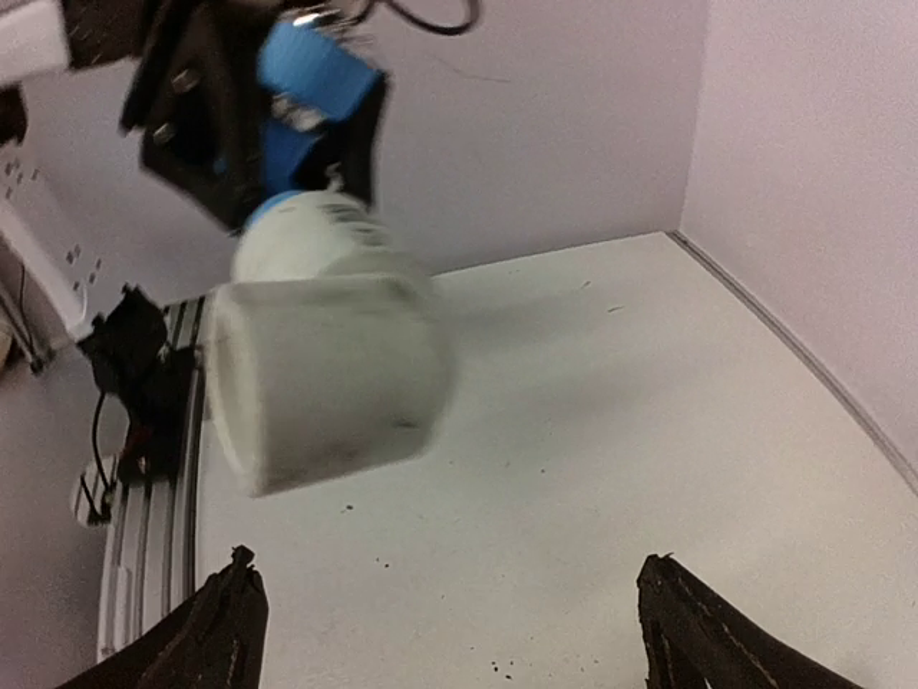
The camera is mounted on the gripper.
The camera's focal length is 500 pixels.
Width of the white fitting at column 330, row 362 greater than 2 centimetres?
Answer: Yes.
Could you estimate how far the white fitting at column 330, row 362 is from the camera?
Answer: About 6.8 centimetres.
